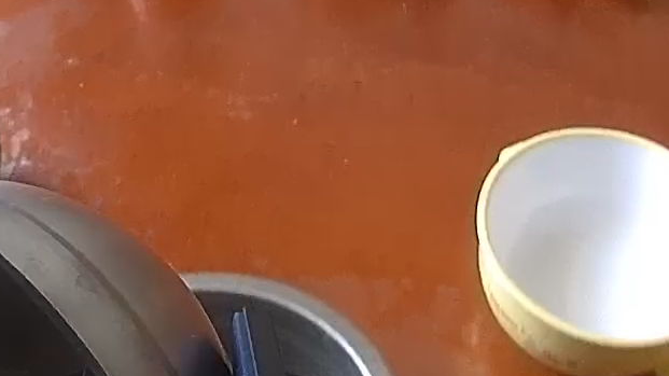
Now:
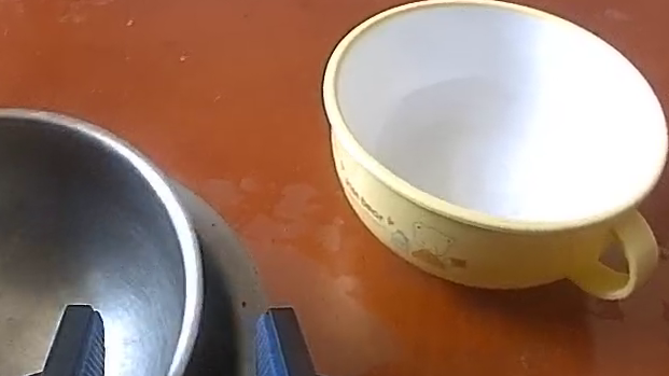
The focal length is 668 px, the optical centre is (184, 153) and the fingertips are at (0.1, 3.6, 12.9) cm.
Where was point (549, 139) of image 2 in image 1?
[645, 256]
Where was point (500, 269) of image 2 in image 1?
[600, 368]
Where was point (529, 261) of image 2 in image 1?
[622, 363]
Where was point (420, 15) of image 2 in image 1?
[549, 145]
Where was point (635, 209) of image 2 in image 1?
out of view
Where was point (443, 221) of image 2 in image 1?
[561, 338]
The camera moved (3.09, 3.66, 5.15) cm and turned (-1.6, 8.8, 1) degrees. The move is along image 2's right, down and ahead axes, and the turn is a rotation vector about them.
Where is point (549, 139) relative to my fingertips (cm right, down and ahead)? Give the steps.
Same point in image 1: (645, 256)
Lens distortion: too large to triangulate
Estimated depth ~ 21.7 cm
Right of the camera ~ 13.3 cm
Down from the camera ~ -0.5 cm
From the fingertips = (right, down, depth) - fingertips = (13.3, -0.5, 21.7) - (0.1, 3.6, 12.9) = (13.2, -4.1, 8.8) cm
Would closing now pinch that exact spot? no
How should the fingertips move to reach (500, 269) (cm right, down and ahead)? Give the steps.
Same point in image 1: (600, 368)
Lens distortion: too large to triangulate
Estimated depth ~ 16.6 cm
Right of the camera ~ 8.6 cm
Down from the camera ~ 3.2 cm
From the fingertips = (right, down, depth) - fingertips = (8.6, 3.2, 16.6) - (0.1, 3.6, 12.9) = (8.5, -0.4, 3.7) cm
Would closing now pinch that exact spot? no
